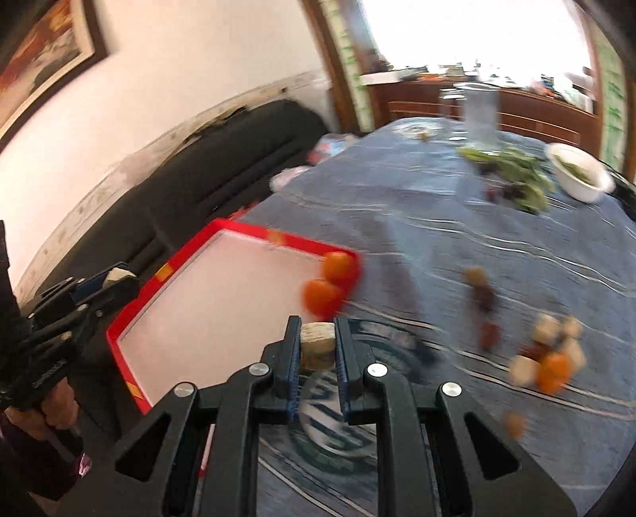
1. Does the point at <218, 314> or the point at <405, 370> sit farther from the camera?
The point at <218, 314> sits farther back.
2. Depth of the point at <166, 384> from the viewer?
Depth: 20.6 cm.
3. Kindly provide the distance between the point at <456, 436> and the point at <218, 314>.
They're about 26.8 cm apart.
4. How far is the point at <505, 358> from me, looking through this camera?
The point at <505, 358> sits about 14.7 cm away.
